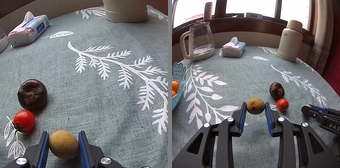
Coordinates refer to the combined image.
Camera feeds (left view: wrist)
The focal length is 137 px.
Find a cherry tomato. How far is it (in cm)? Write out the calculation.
Location: (23, 121)
Edge pixels: (23, 109), (23, 133)
Apparent span = 133 - 109 = 24 px
Real span ≈ 2.8 cm
Distance from the camera = focal length * real span / apparent span = 137 * 2.8 / 24 = 16.0 cm
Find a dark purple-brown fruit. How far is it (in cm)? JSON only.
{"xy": [32, 94], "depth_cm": 17.4}
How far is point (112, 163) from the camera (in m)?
0.073
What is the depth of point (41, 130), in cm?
15.6
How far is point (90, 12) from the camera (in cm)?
38.2
